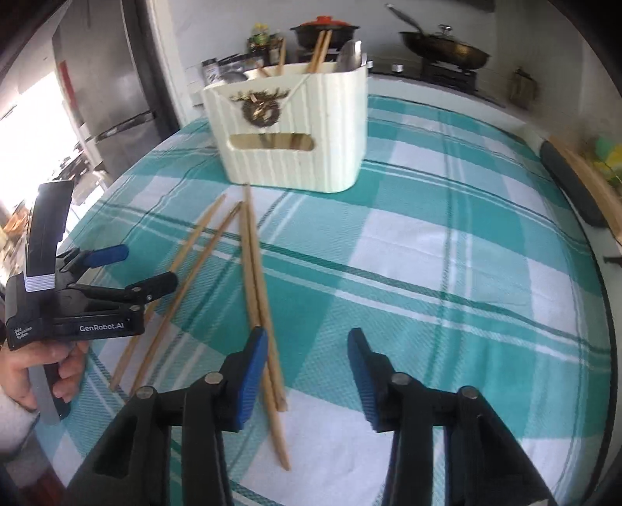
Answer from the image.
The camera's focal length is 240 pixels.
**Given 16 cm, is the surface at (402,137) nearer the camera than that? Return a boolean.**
False

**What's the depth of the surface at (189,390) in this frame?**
Its depth is about 6.8 cm.

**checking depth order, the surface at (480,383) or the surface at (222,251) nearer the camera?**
Pretty sure it's the surface at (480,383).

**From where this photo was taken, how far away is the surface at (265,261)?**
About 19.6 cm.

